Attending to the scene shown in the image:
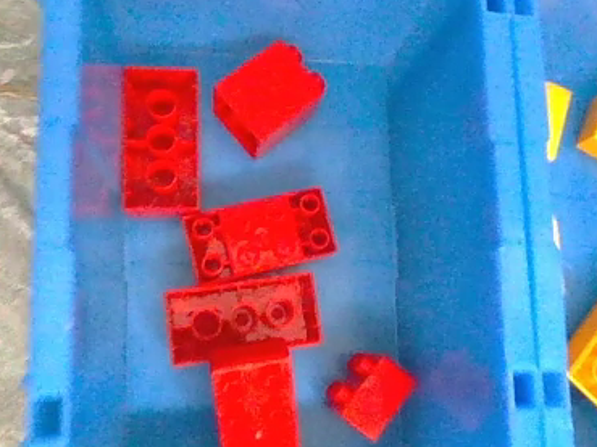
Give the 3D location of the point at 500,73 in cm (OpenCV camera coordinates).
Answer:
(7.1, -5.2, 21.7)

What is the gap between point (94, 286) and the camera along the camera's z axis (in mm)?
215

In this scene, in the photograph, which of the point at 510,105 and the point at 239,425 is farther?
the point at 239,425

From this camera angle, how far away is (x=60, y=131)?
0.627 feet

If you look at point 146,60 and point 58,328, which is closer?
point 58,328

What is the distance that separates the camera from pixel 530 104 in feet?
0.707

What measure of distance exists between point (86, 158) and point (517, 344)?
5.94 inches

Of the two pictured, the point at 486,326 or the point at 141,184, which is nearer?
the point at 486,326

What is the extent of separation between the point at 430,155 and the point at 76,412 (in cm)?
16.8

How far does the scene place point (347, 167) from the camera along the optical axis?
1.035ft

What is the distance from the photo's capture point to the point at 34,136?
30.1 cm

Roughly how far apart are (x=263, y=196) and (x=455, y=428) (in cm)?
13.9

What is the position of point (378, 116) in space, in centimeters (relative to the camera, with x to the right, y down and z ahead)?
(4.1, -5.4, 32.3)

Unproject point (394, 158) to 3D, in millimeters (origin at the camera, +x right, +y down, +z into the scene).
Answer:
(48, -32, 314)

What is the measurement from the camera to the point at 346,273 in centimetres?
30.6

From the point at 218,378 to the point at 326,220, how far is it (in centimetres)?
8.6

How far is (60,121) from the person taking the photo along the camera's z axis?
192 millimetres

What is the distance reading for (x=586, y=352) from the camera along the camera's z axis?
292 mm

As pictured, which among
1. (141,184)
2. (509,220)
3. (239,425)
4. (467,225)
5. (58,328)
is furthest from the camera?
(141,184)

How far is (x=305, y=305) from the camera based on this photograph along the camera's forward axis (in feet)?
0.924

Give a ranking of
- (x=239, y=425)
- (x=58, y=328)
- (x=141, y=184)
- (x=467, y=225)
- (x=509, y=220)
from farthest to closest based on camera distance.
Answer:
(x=141, y=184) → (x=239, y=425) → (x=467, y=225) → (x=509, y=220) → (x=58, y=328)

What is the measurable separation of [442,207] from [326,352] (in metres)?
0.092

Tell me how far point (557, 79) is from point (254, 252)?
18.9 cm
